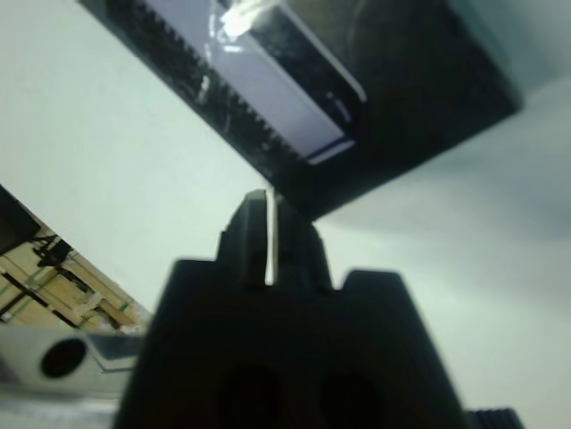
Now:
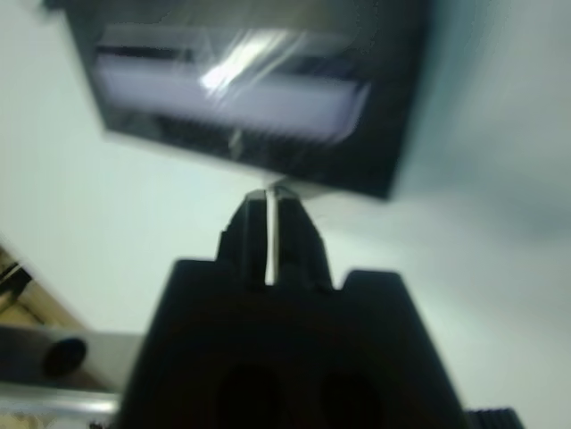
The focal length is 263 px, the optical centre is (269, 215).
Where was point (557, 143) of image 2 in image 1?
out of view
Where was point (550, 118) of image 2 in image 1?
out of view
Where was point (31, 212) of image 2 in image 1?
[39, 162]
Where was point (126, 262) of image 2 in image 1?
[142, 209]
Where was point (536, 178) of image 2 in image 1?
out of view
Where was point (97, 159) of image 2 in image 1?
[81, 60]
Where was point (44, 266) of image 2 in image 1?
[69, 226]
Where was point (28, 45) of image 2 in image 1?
out of view
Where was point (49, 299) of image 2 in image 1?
[92, 265]
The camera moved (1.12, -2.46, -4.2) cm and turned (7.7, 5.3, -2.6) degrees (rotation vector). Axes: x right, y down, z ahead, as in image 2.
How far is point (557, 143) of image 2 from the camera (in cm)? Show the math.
In image 1: out of view, so can't triangulate
Depth ≈ 6.7 cm
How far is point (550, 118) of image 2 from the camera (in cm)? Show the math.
In image 1: out of view, so can't triangulate
Depth ≈ 6.5 cm
